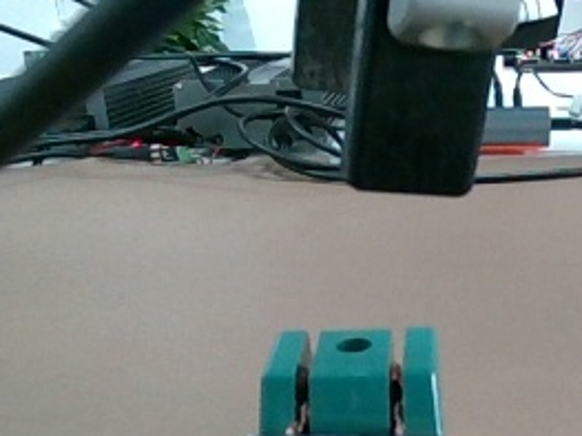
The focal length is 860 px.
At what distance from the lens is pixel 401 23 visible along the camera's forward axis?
5.66 inches

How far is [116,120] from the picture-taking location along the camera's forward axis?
2.539 ft

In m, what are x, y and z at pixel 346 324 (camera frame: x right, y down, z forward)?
(0.023, 0.043, 0.350)

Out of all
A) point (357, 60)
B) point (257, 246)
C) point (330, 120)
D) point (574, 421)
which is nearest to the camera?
point (357, 60)

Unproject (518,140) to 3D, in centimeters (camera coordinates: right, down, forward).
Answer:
(17.9, -6.1, 66.9)

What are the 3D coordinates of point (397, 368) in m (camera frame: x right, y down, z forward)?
(0.027, 0.039, 0.218)

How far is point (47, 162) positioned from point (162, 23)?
0.636m

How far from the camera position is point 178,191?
59.9 centimetres

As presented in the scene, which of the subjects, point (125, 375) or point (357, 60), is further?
point (125, 375)

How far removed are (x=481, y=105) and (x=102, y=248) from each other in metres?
0.350

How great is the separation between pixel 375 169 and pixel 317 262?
26.9cm

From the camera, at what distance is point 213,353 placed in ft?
1.099

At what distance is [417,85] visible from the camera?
155mm

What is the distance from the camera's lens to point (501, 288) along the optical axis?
14.72 inches

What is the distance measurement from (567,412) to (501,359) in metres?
0.045

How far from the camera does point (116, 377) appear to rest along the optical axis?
321 millimetres

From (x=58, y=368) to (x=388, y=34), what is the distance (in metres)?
0.228

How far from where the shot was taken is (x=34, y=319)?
0.388 m

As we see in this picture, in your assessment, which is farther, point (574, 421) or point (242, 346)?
point (242, 346)

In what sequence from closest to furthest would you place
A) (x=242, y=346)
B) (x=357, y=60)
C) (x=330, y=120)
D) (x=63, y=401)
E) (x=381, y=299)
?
1. (x=357, y=60)
2. (x=63, y=401)
3. (x=242, y=346)
4. (x=381, y=299)
5. (x=330, y=120)

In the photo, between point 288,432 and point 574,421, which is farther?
point 574,421

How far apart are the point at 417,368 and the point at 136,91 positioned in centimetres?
64.5

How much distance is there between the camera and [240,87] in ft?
2.394
